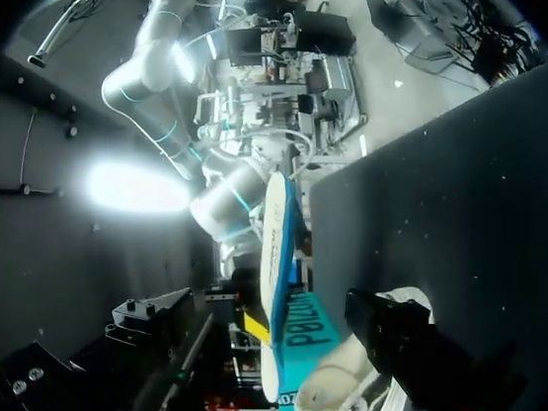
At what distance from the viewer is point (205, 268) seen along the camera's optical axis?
5803mm

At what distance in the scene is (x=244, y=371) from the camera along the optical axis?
11.285ft

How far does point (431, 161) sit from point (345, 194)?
248 mm

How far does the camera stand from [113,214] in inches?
94.12

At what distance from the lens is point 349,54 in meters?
1.543

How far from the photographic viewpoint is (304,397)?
17.4cm

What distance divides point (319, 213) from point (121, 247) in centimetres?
317.4

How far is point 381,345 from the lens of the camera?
58 mm

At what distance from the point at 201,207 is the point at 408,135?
1.195 feet

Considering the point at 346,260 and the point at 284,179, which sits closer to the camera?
the point at 284,179

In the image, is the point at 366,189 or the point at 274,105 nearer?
the point at 366,189

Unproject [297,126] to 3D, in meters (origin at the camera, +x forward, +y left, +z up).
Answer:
(3.225, -0.388, 1.281)

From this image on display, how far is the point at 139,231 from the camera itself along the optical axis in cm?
313.6

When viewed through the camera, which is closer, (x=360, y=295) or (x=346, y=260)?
(x=360, y=295)

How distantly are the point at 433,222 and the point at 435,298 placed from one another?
74mm

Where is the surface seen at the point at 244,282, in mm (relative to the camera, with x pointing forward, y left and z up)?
(262, 39, -101)

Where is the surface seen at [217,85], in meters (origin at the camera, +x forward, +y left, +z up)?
(5.698, 1.749, 3.853)

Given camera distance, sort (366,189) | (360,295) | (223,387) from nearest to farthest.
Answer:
(360,295) → (366,189) → (223,387)

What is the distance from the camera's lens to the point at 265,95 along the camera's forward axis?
195.9 cm

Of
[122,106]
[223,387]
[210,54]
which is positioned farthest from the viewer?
[210,54]

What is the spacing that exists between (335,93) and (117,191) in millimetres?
2709

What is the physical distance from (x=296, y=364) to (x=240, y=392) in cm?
432.9

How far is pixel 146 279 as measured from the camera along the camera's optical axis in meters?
3.193
